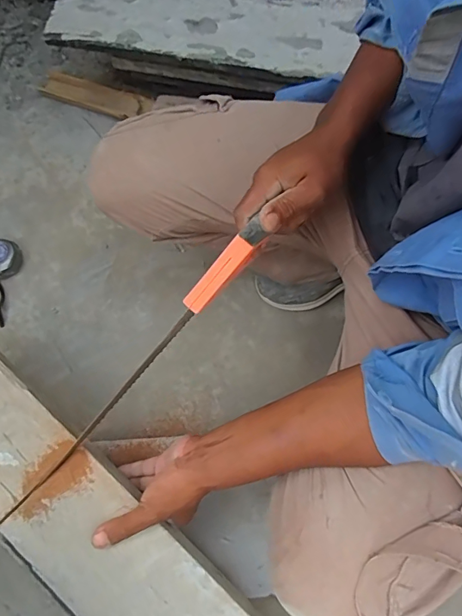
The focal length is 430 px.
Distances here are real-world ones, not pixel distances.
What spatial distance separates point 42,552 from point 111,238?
0.526m

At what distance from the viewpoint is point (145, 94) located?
90.5cm

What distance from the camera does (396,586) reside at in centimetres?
36.2

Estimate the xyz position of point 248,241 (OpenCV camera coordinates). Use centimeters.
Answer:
(1.6, -6.2, 40.6)

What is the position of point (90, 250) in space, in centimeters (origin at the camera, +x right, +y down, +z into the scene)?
(-25.8, -10.7, 79.9)

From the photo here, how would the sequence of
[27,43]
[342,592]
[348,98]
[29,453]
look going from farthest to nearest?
1. [27,43]
2. [29,453]
3. [348,98]
4. [342,592]

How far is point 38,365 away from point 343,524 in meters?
0.537

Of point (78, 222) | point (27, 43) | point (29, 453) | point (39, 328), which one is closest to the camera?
point (29, 453)

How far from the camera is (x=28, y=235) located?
2.647 ft

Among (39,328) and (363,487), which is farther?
(39,328)

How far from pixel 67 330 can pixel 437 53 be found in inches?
25.62

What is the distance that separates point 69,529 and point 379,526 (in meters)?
0.306

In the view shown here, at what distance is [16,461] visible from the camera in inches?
18.42

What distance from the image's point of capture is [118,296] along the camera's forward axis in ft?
2.500

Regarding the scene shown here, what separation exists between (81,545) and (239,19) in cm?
83.2

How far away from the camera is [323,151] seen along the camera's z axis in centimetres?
40.1

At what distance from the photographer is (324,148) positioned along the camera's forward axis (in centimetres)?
40.2

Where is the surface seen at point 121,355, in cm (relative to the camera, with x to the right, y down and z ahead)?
(-18.3, 7.9, 72.4)

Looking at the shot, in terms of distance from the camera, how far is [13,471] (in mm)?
465

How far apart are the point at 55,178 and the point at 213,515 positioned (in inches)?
26.88

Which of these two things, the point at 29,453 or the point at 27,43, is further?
the point at 27,43

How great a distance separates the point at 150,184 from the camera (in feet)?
1.662

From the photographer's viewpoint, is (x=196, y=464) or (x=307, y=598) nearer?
(x=307, y=598)
